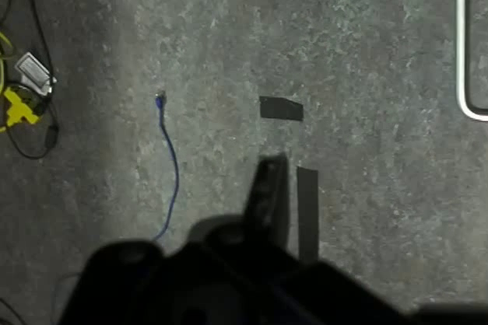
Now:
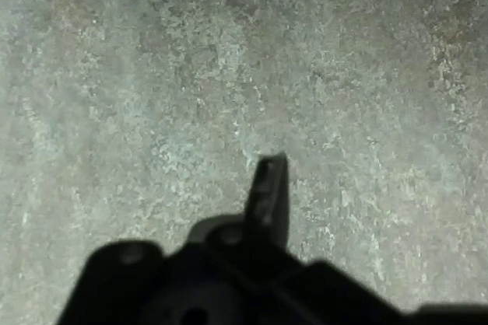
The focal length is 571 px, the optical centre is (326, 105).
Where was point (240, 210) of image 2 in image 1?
[389, 51]
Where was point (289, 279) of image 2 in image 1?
on the gripper
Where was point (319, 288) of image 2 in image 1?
on the gripper
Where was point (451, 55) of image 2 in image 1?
out of view
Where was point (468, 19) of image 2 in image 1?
out of view
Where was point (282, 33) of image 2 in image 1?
out of view
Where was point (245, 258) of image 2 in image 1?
on the gripper
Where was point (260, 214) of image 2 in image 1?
on the gripper
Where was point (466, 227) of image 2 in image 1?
out of view
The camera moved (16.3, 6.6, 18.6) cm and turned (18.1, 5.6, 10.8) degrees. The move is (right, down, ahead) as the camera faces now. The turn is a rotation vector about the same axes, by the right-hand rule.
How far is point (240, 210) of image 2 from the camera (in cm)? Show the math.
Same point in image 1: (389, 51)
Lens distortion: small
Corrected for the turn = (389, 51) rotated by (-18.1, -5.6, -10.8) degrees = (339, 227)
Parallax in x = 339 - 240 = 99 px
Pixels from centre = 339 - 326 = 13 px
Depth = (focal length × move right - pixels from centre × move ahead) / parallax = (571 × 16.3 - 13 × 18.6) / 99 = (9307.3 - 241.8) / 99 = 9065.5 / 99 = 91.6 cm
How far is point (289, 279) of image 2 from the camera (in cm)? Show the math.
Same point in image 1: it moves with the camera, so can't triangulate
Estimated depth ≈ 9.5 cm
